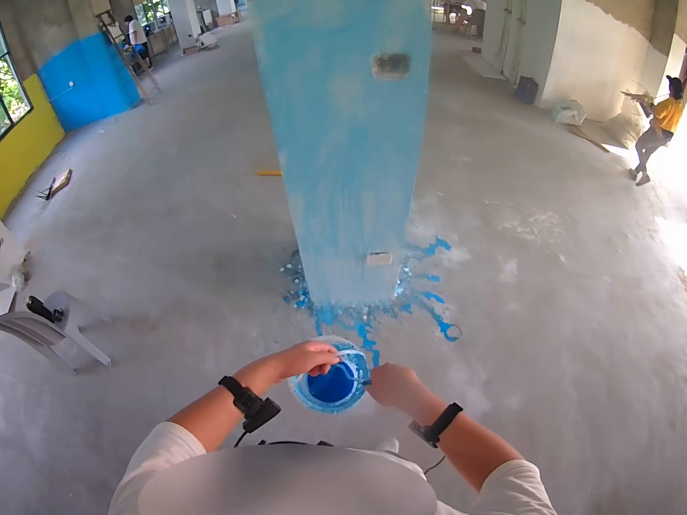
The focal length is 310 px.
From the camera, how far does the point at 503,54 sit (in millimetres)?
3782

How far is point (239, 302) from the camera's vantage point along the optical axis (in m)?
1.86

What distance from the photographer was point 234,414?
413mm

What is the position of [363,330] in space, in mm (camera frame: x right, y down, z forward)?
(115, 408, 1704)

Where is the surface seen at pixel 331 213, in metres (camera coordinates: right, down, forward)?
(-0.048, -0.171, 1.218)

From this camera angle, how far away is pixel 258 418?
0.45 metres

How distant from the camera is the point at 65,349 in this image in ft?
4.29

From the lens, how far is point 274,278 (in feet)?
6.33

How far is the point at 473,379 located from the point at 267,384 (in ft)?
4.67

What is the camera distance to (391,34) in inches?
26.28

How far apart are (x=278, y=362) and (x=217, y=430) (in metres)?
0.15

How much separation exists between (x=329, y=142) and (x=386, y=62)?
316 mm

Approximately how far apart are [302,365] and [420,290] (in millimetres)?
1468

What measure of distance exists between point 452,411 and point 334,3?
93.0cm

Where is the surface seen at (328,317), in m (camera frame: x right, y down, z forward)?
(-0.082, 0.346, 1.771)

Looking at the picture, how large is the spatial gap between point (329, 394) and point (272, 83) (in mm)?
857

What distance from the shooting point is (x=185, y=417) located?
1.229ft

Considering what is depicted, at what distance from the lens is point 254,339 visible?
1.71m
